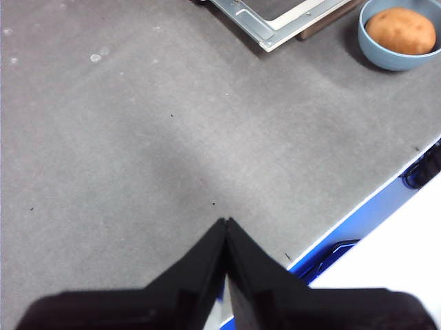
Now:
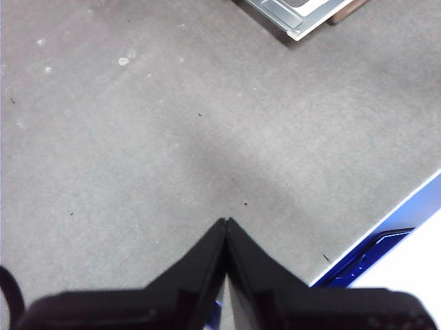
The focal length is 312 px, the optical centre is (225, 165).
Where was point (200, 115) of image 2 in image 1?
[172, 115]
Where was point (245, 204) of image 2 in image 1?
[213, 204]
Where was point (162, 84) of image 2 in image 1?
[135, 83]
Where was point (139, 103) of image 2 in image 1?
[110, 100]
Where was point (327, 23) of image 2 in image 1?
[296, 38]
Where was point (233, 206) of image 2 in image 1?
[201, 206]
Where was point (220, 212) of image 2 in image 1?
[188, 211]
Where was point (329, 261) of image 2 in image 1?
[291, 260]
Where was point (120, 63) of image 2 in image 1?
[92, 60]
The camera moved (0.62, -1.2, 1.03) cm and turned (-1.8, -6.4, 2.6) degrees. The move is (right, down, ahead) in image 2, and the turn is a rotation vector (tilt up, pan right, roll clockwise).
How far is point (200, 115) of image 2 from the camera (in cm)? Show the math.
In image 1: (172, 115)
Lens distortion: small
With the camera's turn undone = (172, 115) rotated by (1.8, 6.4, -2.6) degrees = (205, 107)
Parallax in y = 107 - 115 = -8 px, too small to triangulate
Depth by eye ≈ 44.3 cm
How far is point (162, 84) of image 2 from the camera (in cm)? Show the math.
In image 1: (135, 83)
Lens distortion: small
With the camera's turn undone = (135, 83) rotated by (1.8, 6.4, -2.6) degrees = (167, 78)
Parallax in y = 78 - 84 = -6 px, too small to triangulate
Depth by eye ≈ 47.2 cm
